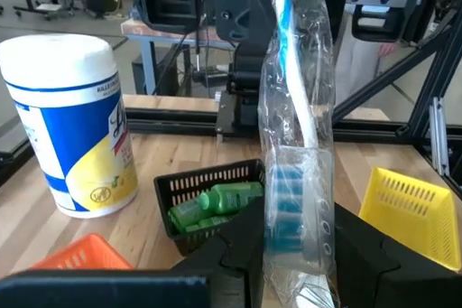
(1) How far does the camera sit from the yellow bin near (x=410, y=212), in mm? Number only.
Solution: 453
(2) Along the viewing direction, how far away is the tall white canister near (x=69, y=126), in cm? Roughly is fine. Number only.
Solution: 32
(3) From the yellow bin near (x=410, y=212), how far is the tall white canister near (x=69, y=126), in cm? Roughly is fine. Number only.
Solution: 47
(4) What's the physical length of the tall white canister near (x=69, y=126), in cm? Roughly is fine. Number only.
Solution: 22
